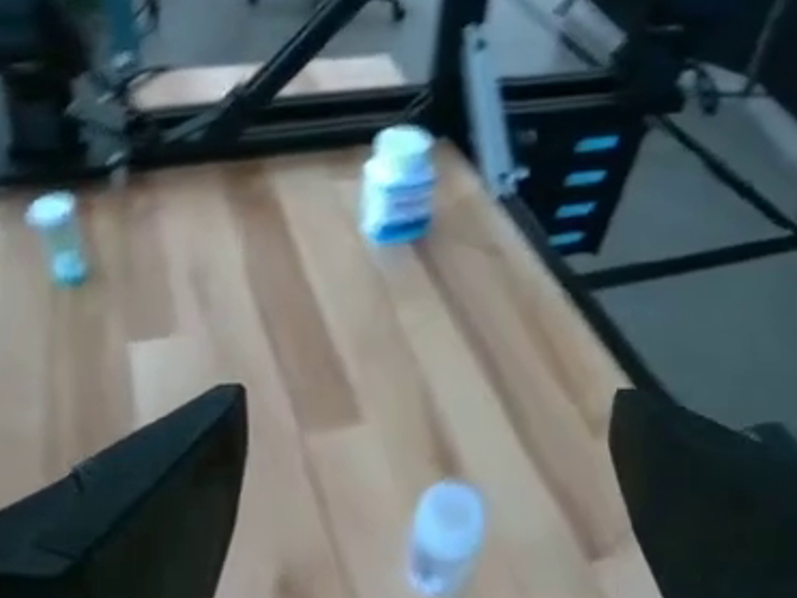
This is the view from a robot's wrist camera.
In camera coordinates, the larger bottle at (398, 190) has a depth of 52.1 centimeters.
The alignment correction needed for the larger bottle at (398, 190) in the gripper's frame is 0.2 centimeters to the right and 4.5 centimeters down.
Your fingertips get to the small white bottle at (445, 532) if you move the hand 1.9 centimeters to the right, 15.3 centimeters down and 16.6 centimeters forward.
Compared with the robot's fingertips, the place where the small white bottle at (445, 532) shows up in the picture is lower.
